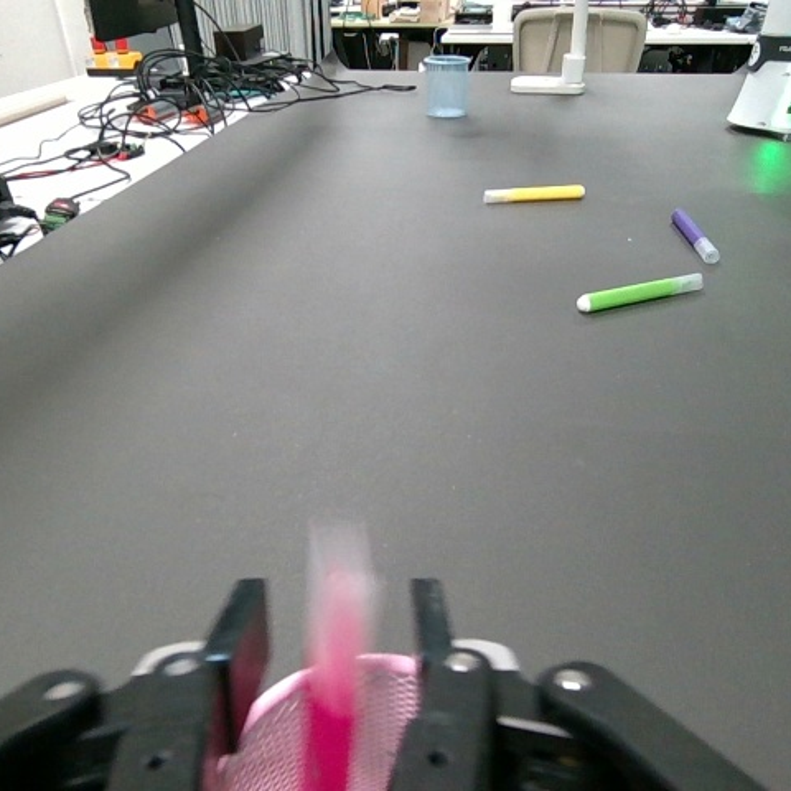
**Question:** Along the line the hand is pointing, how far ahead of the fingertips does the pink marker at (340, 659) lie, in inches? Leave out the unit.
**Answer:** 0.6

